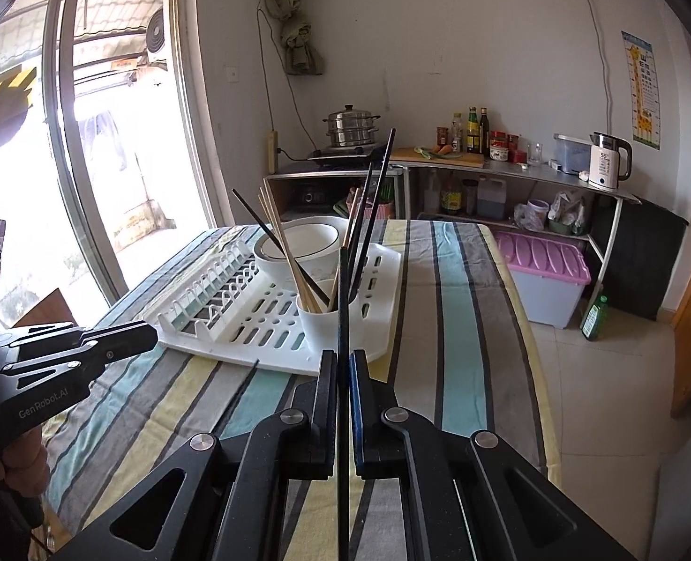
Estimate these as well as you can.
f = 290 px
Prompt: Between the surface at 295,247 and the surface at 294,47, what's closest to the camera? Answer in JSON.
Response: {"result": "surface at 295,247"}

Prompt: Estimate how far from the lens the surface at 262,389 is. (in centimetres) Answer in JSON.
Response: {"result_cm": 28.8}

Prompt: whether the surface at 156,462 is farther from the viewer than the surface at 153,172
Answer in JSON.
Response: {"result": false}

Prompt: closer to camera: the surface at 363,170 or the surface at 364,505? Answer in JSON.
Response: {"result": "surface at 364,505"}

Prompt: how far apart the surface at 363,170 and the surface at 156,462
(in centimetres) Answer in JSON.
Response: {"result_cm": 125.2}

